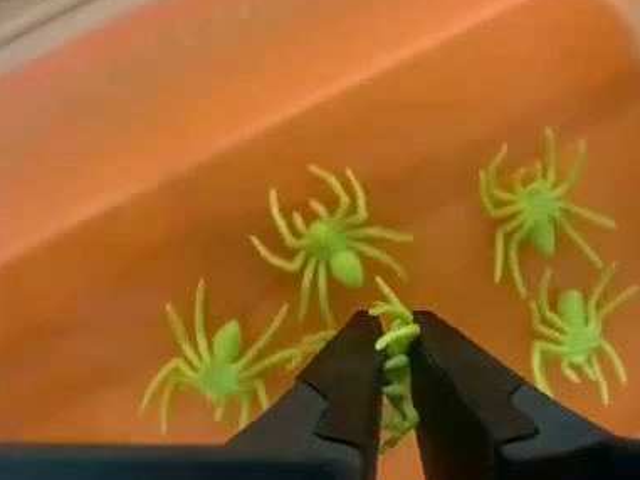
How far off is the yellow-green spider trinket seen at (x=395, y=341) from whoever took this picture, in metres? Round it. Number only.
0.10
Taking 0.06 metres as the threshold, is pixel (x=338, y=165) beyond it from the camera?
yes
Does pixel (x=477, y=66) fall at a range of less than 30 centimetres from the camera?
yes
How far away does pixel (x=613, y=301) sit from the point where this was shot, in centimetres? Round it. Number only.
12
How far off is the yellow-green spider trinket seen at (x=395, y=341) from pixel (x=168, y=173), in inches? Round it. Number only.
2
